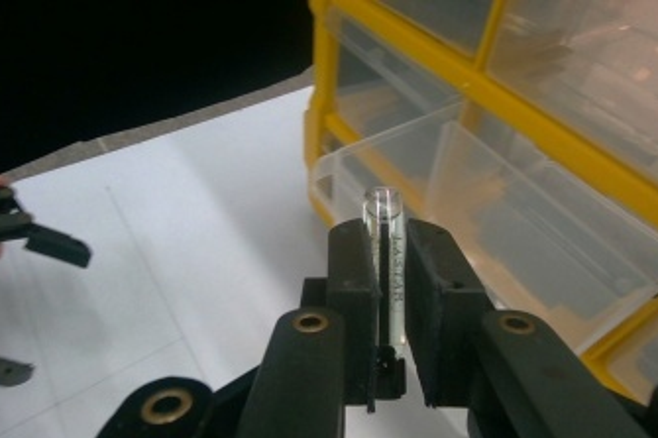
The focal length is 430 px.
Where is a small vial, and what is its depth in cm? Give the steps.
Pixel: (383, 217)
Edge pixels: (383, 187), (385, 344)
Apparent size = sqrt((385 - 383)^2 + (344 - 187)^2) = 157 px
Physical size: about 3.3 cm
Depth = focal length * physical size / apparent size = 430 * 3.3 / 157 = 9.0 cm
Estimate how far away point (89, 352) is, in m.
0.321
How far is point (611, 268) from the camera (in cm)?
18.9
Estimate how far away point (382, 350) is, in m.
0.090
